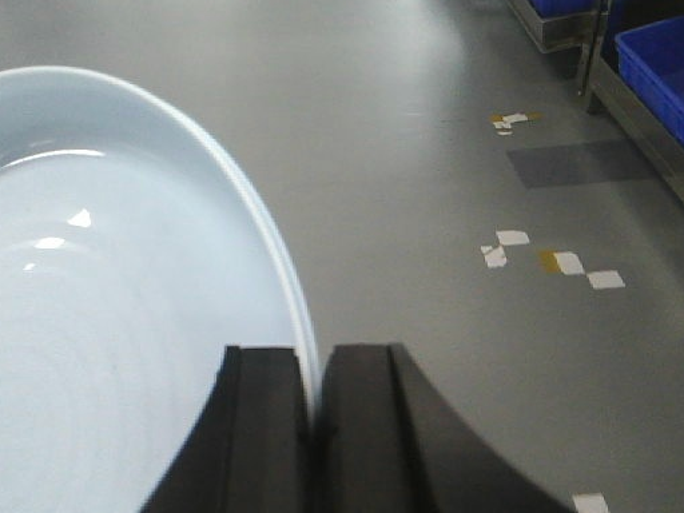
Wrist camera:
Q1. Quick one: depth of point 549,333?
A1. 137 centimetres

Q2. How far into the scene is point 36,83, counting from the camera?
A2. 17 centimetres

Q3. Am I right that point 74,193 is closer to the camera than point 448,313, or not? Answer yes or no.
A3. yes

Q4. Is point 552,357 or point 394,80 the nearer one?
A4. point 552,357

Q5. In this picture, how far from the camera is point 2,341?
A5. 18 centimetres

